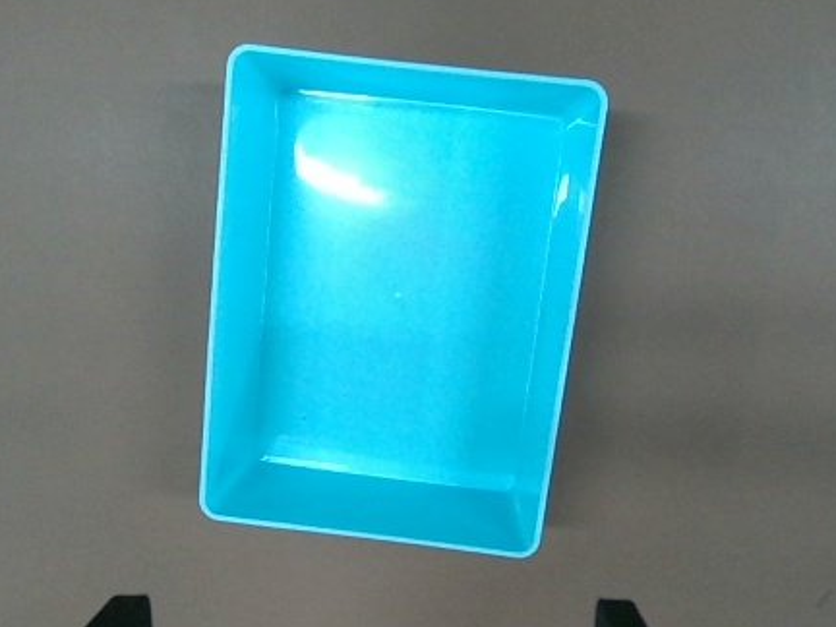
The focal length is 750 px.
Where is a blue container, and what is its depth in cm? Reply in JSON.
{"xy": [403, 209], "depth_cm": 58.3}
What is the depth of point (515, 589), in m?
0.640
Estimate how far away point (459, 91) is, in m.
0.521
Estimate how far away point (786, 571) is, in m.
0.629
